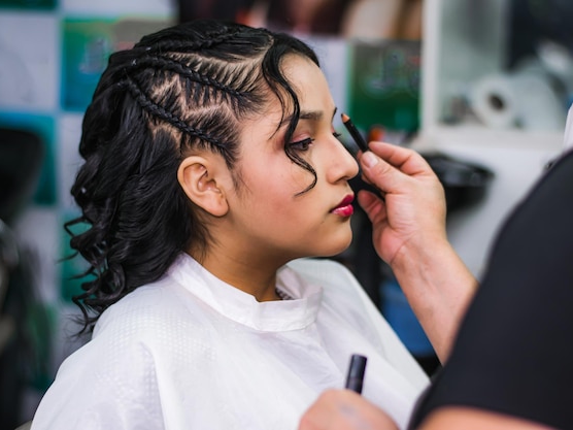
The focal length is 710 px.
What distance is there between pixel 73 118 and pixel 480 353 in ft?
9.81

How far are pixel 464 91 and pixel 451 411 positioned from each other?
287 centimetres

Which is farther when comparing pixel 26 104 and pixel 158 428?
pixel 26 104

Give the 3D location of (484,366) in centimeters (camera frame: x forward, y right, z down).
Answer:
(52, 15, 11)

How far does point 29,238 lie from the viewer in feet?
10.9

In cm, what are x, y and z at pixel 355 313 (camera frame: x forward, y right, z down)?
(146, 14, 20)

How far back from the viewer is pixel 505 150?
3.19 meters

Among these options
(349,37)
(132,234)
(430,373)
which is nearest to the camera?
(132,234)

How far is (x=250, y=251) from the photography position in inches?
49.1

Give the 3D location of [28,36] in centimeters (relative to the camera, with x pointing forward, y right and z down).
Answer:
(320, -117, -81)

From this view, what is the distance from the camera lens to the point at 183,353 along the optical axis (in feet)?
3.50

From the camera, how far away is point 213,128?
1.19 m

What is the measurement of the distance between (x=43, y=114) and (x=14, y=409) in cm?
144

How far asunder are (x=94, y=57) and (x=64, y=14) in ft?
0.76

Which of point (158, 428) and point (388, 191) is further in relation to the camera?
point (388, 191)

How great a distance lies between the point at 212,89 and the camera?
120 cm

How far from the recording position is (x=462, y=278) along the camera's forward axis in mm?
1238

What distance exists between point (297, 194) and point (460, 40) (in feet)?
7.42

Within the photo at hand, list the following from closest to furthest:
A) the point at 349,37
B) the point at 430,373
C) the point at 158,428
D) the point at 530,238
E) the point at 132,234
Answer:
the point at 530,238, the point at 158,428, the point at 132,234, the point at 430,373, the point at 349,37

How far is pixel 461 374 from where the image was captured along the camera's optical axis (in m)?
0.53

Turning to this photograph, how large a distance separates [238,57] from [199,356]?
507 millimetres

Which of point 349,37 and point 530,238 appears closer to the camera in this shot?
point 530,238

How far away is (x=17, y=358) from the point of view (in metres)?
2.44
